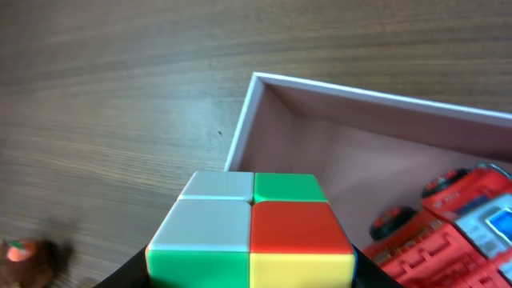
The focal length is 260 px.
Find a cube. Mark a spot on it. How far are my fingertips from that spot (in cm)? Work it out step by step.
Where the fingertips would meet: pixel (253, 238), depth ≈ 9.5 cm
Cube: pixel (278, 186), depth ≈ 9.3 cm
Forward = object depth − fingertip depth = 9.3 − 9.5 = -0.2 cm
Right of the fingertips ≈ 0.9 cm
Down from the fingertips ≈ -1.9 cm
Distance = √(forward² + right² + down²) = √((-0.2)² + 0.9² + (-1.9)²) = 2.1 cm
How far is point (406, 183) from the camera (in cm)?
19.5
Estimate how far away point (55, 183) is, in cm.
33.3
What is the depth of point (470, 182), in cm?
13.9
